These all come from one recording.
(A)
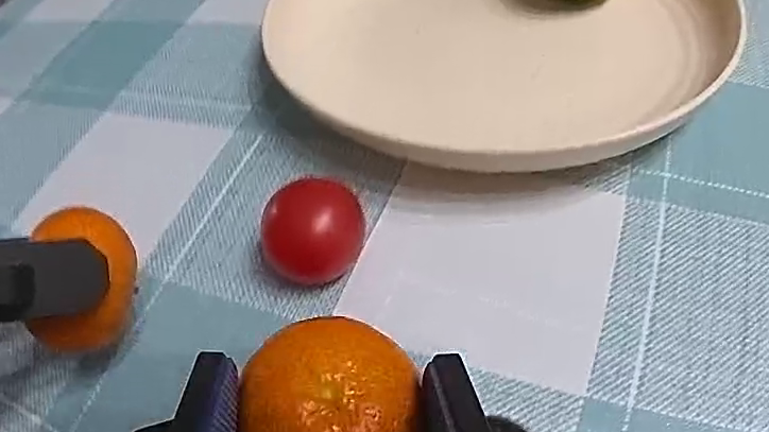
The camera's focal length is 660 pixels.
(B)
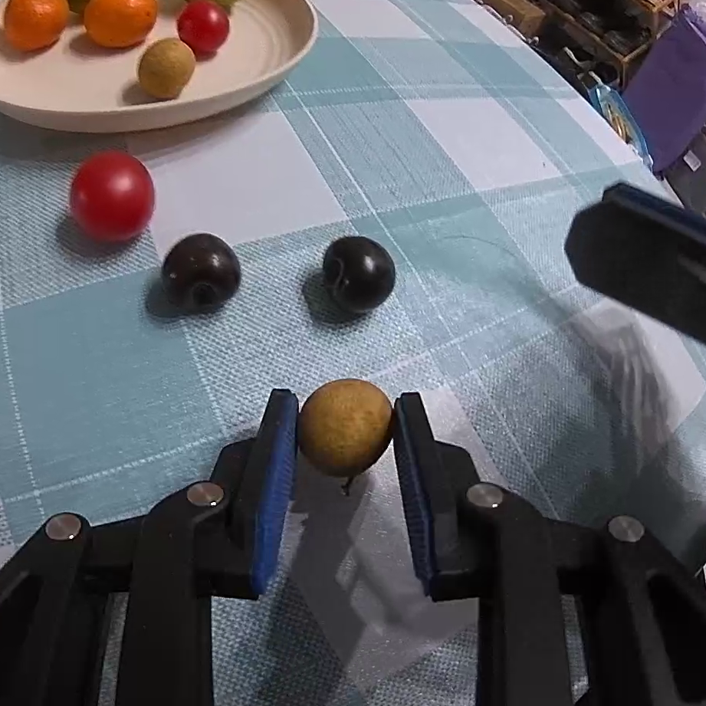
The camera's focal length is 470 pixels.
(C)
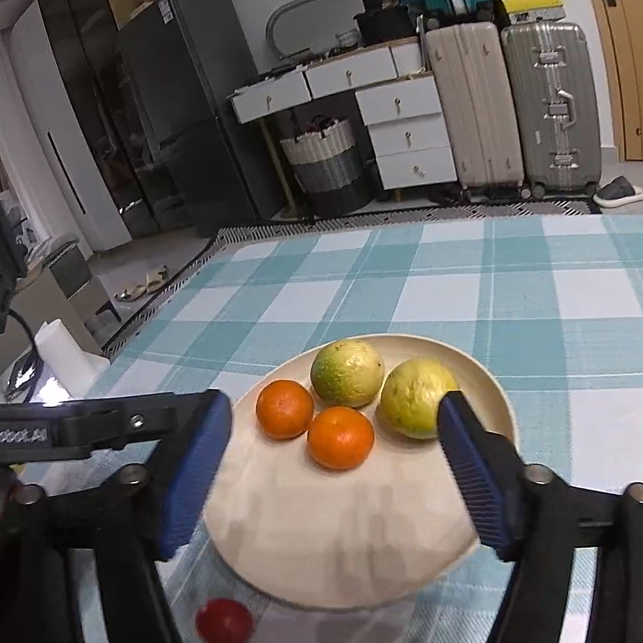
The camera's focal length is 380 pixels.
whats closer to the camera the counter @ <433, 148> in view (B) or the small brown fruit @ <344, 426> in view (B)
small brown fruit
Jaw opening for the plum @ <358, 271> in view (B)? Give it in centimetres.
2.7
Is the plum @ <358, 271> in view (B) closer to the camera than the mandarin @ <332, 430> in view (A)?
No
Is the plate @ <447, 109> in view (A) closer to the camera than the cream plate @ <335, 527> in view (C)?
No
